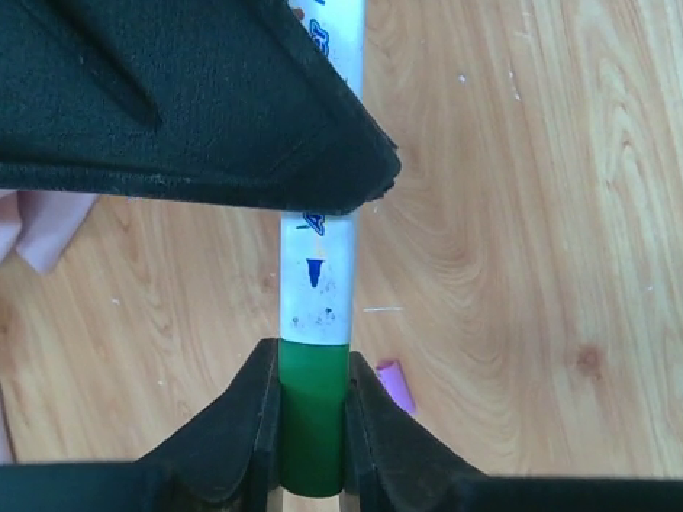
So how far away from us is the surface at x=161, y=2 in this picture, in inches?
3.1 inches.

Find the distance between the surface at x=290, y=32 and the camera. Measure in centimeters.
8.4 centimeters.

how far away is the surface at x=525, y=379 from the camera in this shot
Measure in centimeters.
31.1 centimeters.

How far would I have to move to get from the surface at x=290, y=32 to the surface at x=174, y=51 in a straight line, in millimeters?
15 millimeters.

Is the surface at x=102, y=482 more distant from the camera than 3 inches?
No.

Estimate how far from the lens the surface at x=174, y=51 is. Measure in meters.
0.082 meters.

